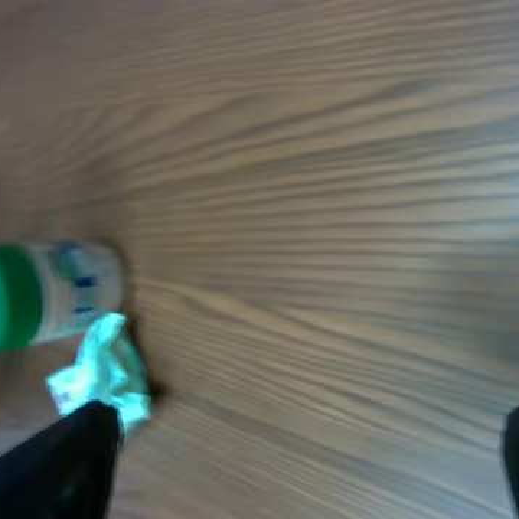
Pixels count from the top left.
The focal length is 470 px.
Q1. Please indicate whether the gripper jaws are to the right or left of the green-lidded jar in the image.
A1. Right.

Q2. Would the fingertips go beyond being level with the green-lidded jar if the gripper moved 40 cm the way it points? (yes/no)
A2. Yes.

